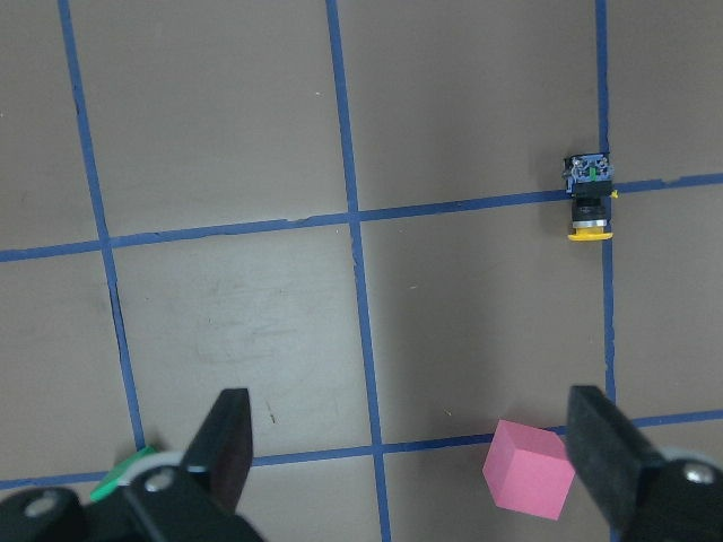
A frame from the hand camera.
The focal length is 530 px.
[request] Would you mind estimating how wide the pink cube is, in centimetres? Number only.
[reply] 8.1
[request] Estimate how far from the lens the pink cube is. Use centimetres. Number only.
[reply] 47.4
